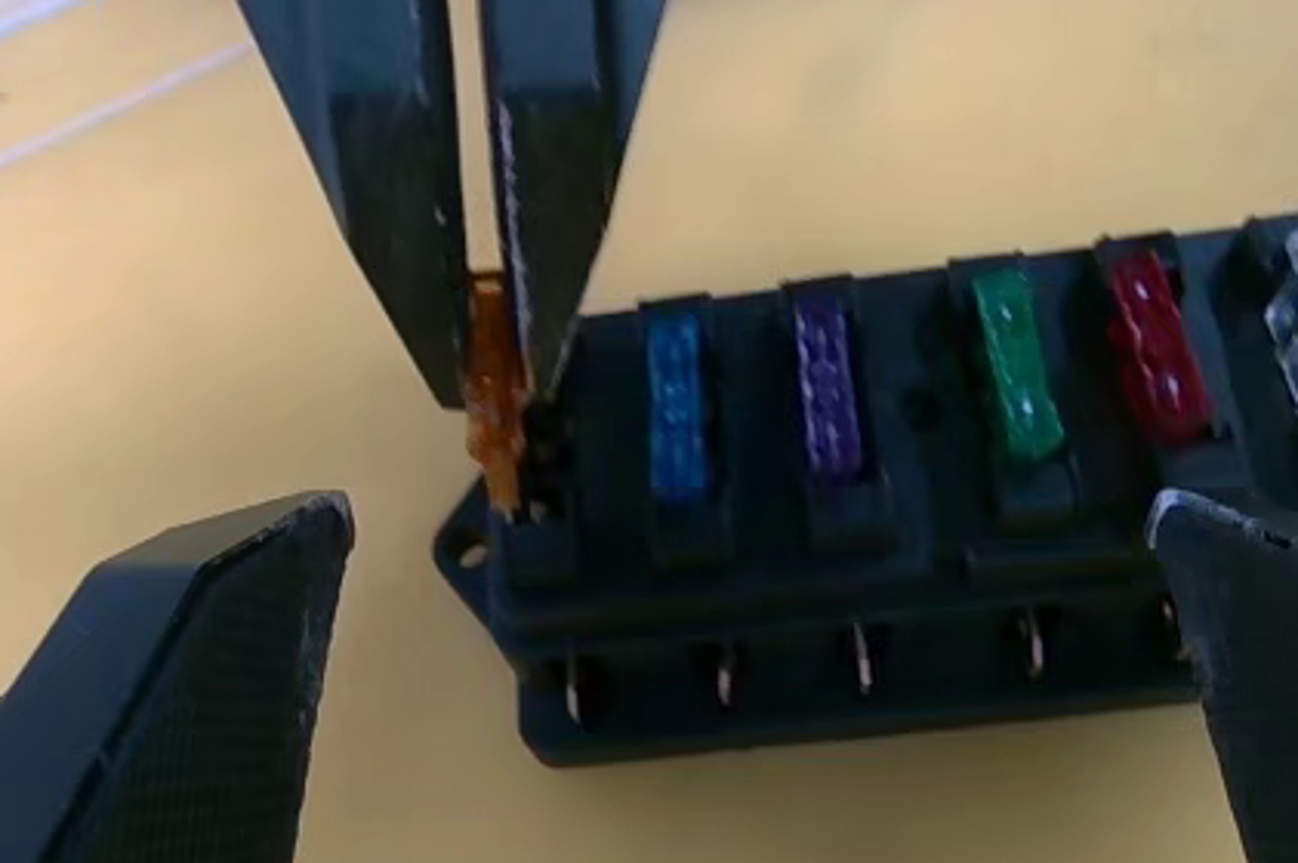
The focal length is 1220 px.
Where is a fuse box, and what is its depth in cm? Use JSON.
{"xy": [827, 507], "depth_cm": 11.3}
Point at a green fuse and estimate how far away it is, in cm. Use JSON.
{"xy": [1018, 374], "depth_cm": 11.3}
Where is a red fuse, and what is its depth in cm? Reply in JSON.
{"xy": [1148, 331], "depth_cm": 11.4}
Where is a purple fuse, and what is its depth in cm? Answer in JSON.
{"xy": [833, 436], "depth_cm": 11.4}
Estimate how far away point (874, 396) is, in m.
0.120
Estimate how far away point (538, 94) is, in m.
0.089
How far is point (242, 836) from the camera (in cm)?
7.8
